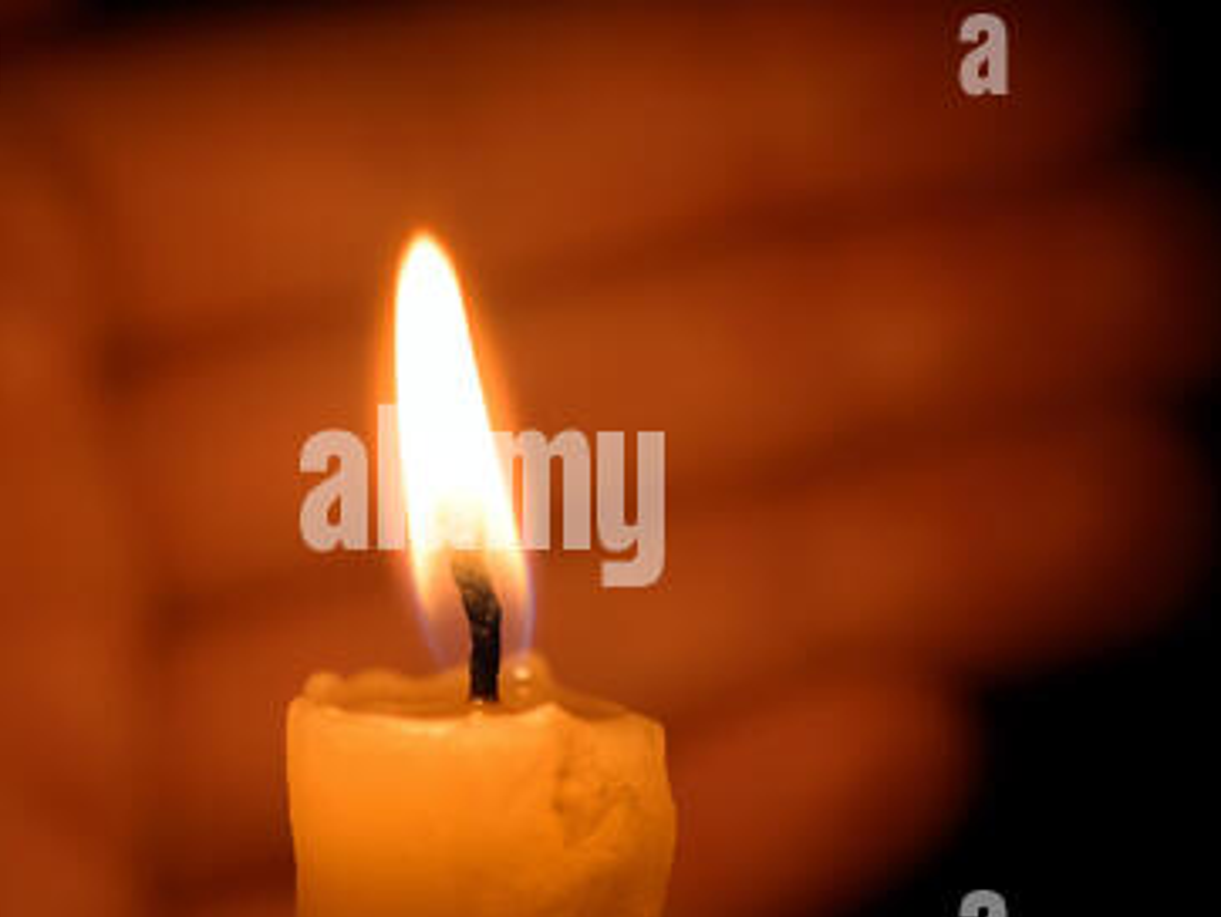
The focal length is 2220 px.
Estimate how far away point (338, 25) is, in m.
0.180
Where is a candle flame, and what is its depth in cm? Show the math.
Pixel: (450, 446)
Opposite edges: (416, 237), (517, 642)
Span in the image = √((517 - 416)² + (642 - 237)²) = 417 px
Actual span ≈ 2.4 cm
Depth = focal length · actual span / span in the image = 2220 · 2.4 / 417 = 12.8 cm
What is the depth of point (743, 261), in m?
0.190
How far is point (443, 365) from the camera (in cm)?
13.0
